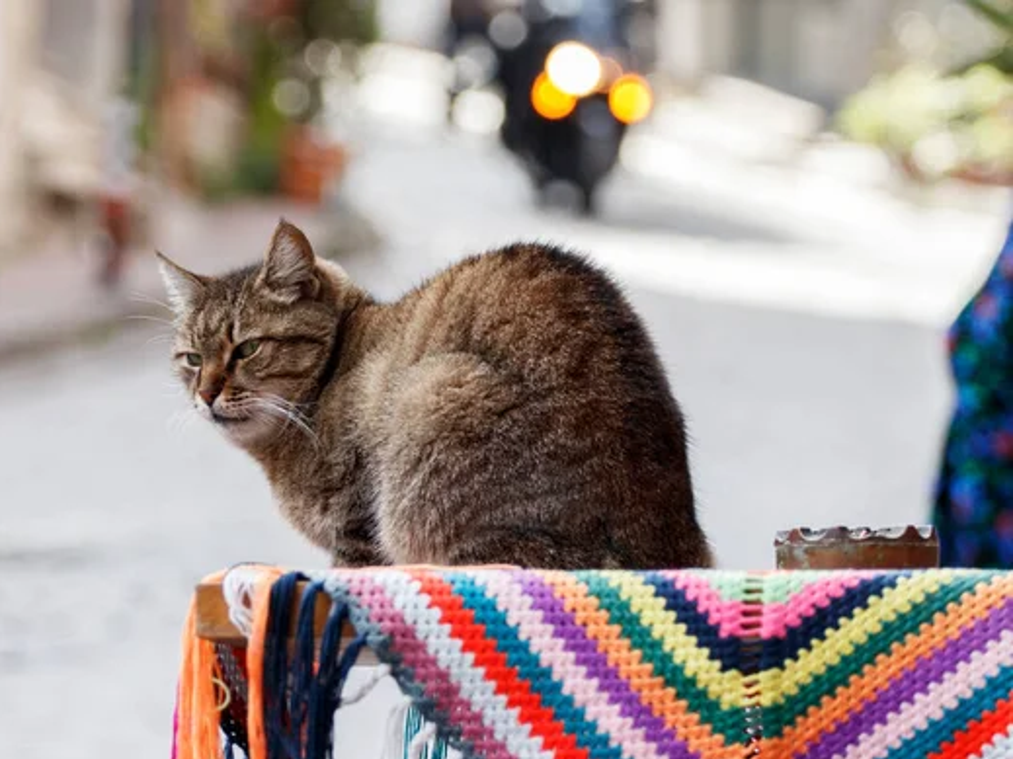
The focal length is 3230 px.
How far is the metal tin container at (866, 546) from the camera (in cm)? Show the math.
Edges: (773, 546), (938, 545)
Physical span ≈ 17.1 cm
Span in pixels = √((938 − 773)² + (546 − 545)²) = 165 px
Depth = focal length × physical span ÷ span in pixels = 3230 × 17.1 ÷ 165 = 334.7 cm
